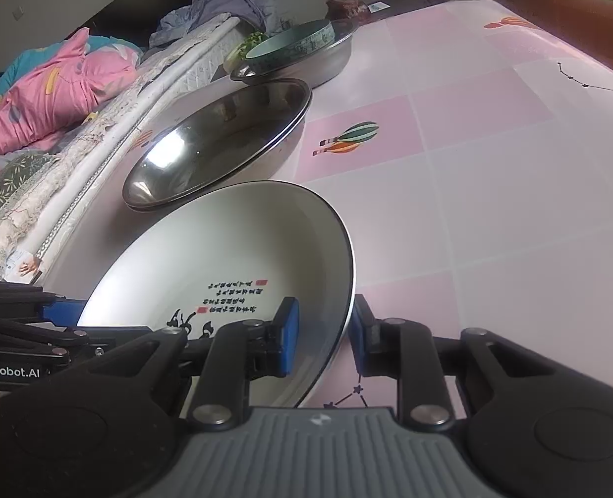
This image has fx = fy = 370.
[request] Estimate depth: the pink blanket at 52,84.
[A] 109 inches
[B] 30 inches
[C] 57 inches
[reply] B
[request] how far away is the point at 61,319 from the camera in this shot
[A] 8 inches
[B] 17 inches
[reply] A
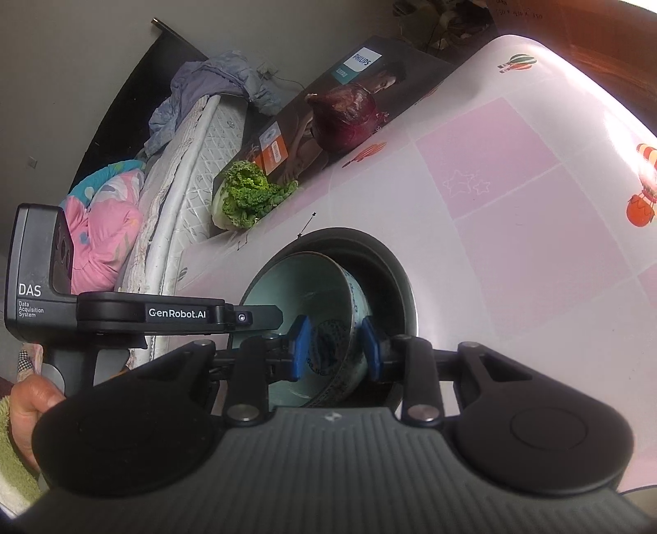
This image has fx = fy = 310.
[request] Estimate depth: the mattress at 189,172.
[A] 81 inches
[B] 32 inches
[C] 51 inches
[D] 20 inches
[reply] B
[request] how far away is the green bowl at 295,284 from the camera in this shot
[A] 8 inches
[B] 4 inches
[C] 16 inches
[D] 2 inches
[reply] A
